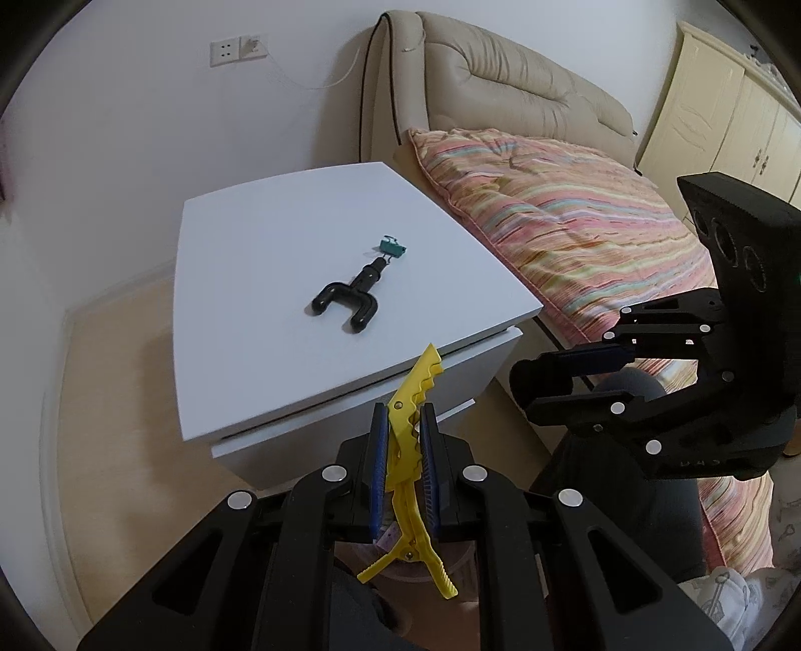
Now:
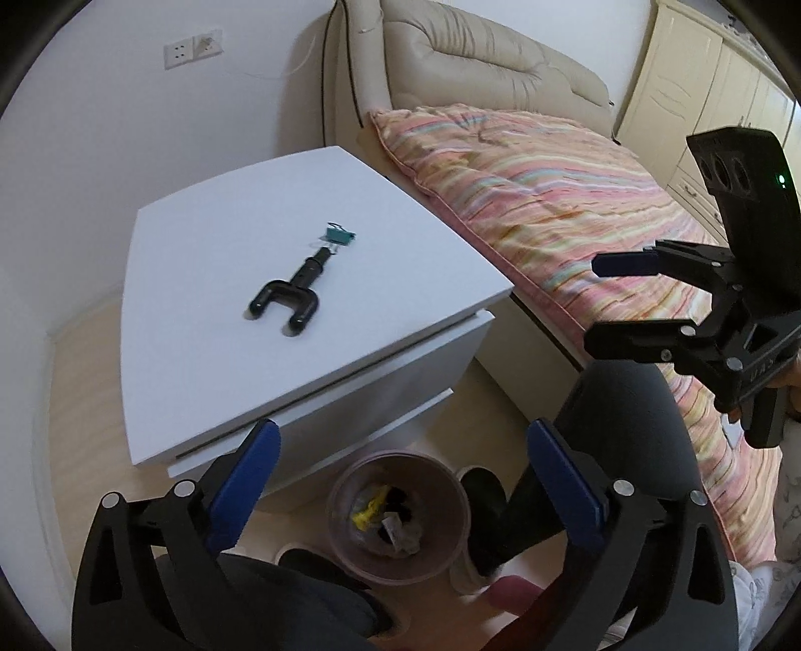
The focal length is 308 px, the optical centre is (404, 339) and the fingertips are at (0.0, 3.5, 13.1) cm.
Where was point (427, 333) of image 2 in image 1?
[470, 342]
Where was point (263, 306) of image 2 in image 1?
[325, 304]
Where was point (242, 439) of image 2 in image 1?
[291, 425]
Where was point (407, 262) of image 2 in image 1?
[452, 278]
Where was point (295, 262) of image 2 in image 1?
[349, 268]
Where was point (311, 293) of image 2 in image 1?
[371, 297]
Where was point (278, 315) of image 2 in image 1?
[338, 314]
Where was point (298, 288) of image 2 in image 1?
[359, 291]
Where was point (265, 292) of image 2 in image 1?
[327, 292]
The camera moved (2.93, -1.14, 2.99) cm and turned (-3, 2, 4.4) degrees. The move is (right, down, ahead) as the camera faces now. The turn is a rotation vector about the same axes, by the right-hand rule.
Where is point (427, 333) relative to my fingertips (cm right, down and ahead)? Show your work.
Match in image 1: (470, 342)
Lens distortion: small
Without the rotation = (470, 342) rotated by (3, -2, -4.4) degrees = (458, 321)
Disparity in x = 458 − 427 = 31 px
Pixels from centre = 458 − 404 = 54 px
Depth = (focal length × move right − pixels from centre × move ahead) / disparity = (308 × 2.93 − 54 × 2.99) / 31 = (902.44 − 161.46) / 31 = 740.98 / 31 = 23.9 cm
Right of the camera = (x − centre x) × depth / focal length = (427 − 404) × 23.9 / 308 = 1.8 cm
Down from the camera = (y − centre y) × depth / focal length = (333 − 339) × 23.9 / 308 = -0.5 cm
Offset = (right, down, depth) − fingertips = (1.8, -0.5, 23.9) − (0.0, 3.5, 13.1) = (1.8, -4.0, 10.8) cm
Between the fingers? no
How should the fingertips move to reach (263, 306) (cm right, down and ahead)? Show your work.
Match in image 1: (325, 304)
Lens distortion: too large to triangulate
Depth by eye ≈ 21.5 cm
Right of the camera ≈ -10.6 cm
Down from the camera ≈ -2.5 cm
Offset = (right, down, depth) − fingertips = (-10.6, -2.5, 21.5) − (0.0, 3.5, 13.1) = (-10.6, -6.0, 8.4) cm
Between the fingers? no
